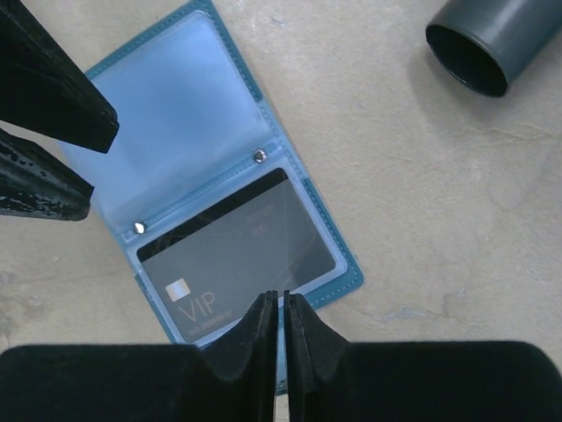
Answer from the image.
Could you tell me how far apart point x=174, y=134 and the grey credit card near x=241, y=246 really are?
6.2 cm
Could you tell me how far apart point x=31, y=143 and point x=190, y=144 really are?
9.3 cm
Could you tell me how far apart point x=519, y=335 and point x=221, y=58 really are?
19.1 cm
Could you tell me how far apart point x=377, y=69 and point x=310, y=120 really are?
3.8 cm
The grey credit card near x=241, y=246 is how far from the camera?
18.3 cm
Give me the range from the camera to point x=519, y=335.
17.9 cm
